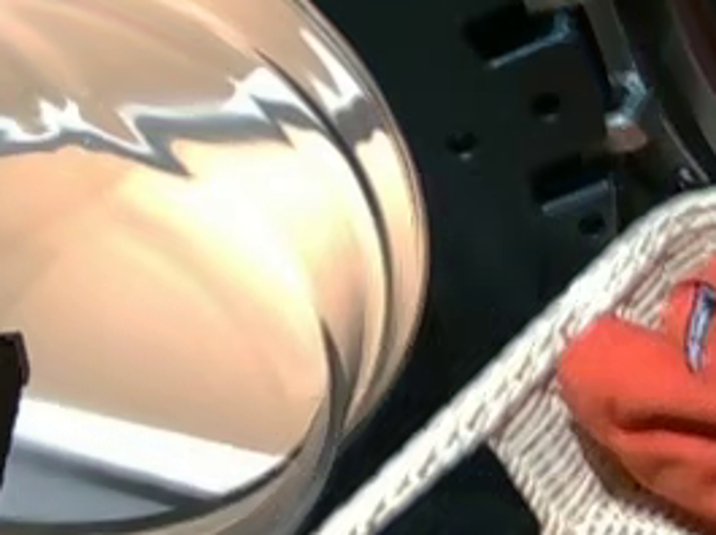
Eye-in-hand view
- nearest to cam (the spot at pixel (660, 255)|the spot at pixel (141, 168)): spot at pixel (141, 168)
- the spot at pixel (560, 20) distance from the spot at pixel (187, 303) (millimetres): 158
- straight-line distance the spot at pixel (376, 139) to the spot at pixel (493, 6) (millimetres): 58
- range the spot at pixel (287, 201) to the spot at pixel (660, 255) (millimetres): 141
